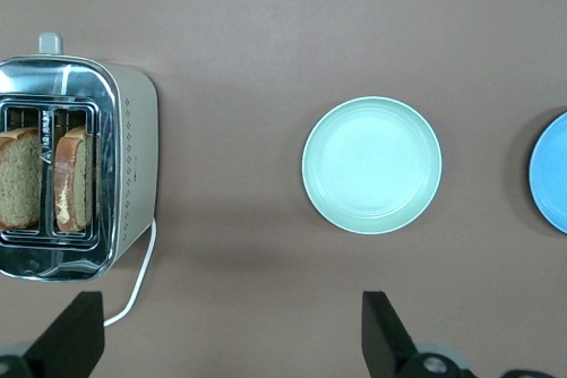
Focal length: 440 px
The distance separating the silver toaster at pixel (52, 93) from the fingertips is 15.0 inches.
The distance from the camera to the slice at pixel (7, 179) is 17.6 inches.
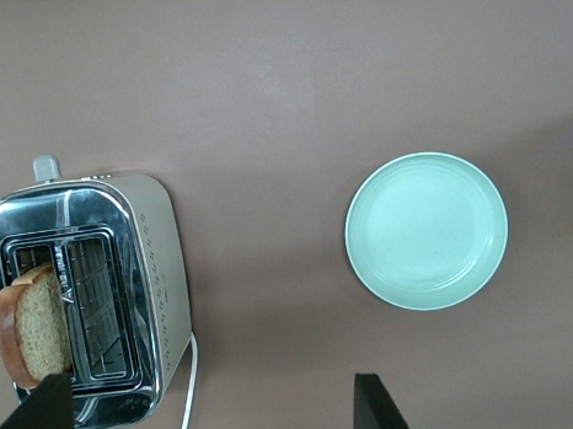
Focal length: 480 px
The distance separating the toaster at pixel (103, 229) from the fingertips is 12.2 inches.
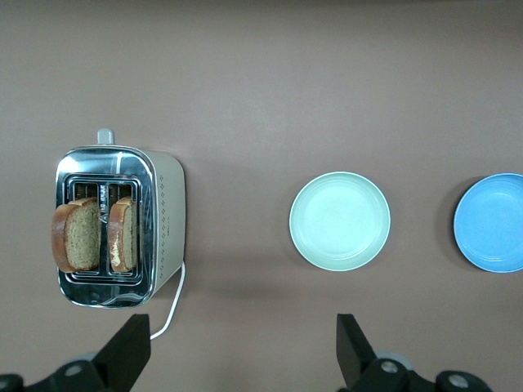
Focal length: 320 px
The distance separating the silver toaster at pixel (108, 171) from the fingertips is 15.2 inches.
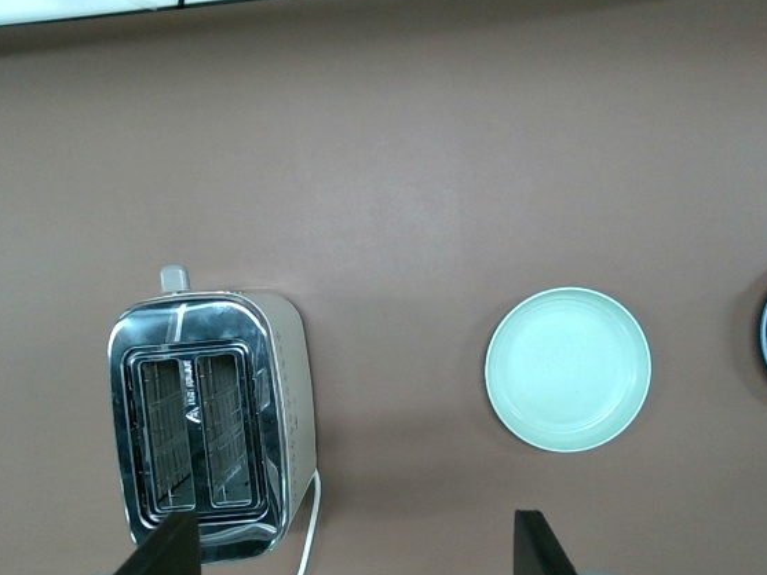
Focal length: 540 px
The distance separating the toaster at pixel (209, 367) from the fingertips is 14.0 inches.
